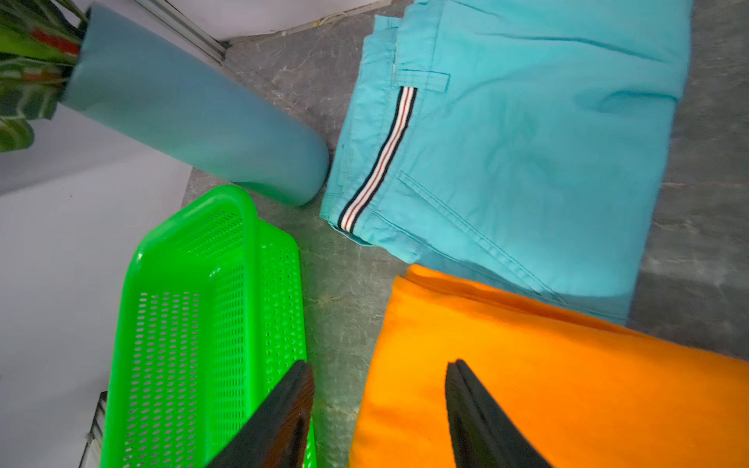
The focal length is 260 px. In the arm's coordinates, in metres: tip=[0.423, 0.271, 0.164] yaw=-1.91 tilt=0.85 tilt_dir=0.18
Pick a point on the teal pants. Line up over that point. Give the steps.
Teal pants: at (528, 141)
Where the gripper would land: (451, 341)
Gap right in the image ~ 0.064 m
Gap up in the image ~ 0.130 m
Image right, in the arm's axes = (cos(yaw), sin(yaw)) = (cos(-1.91), sin(-1.91)) = (-0.333, -0.943)
Image up, in the arm's axes = (-sin(yaw), cos(yaw)) = (0.943, -0.333)
Move = gap right * image right + gap up * image up = 0.064 * (-0.333, -0.943) + 0.130 * (0.943, -0.333) = (0.101, -0.104) m
Goal = tip + move = (0.423, 0.271) + (0.101, -0.104) = (0.524, 0.167) m
Distance to move = sqrt(0.101**2 + (-0.104)**2) = 0.145 m
Lined up to begin with (within 0.02 m)? 0.145 >= 0.02, so no
